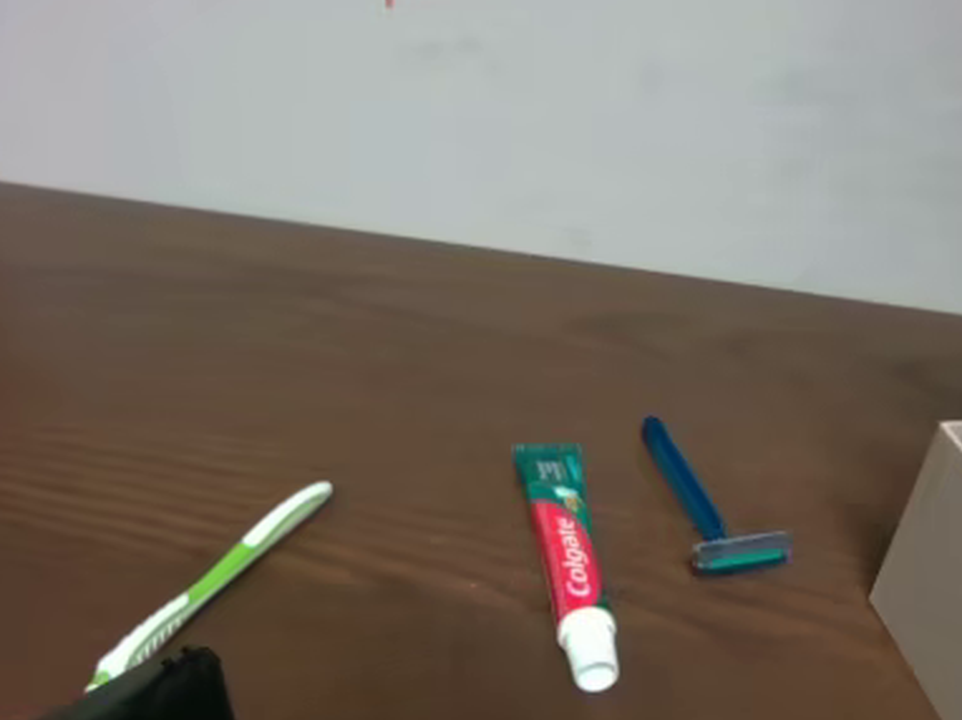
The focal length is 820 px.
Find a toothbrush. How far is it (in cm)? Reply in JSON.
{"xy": [185, 607], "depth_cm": 30.1}
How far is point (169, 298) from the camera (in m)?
0.51
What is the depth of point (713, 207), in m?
0.59
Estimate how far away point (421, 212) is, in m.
0.62
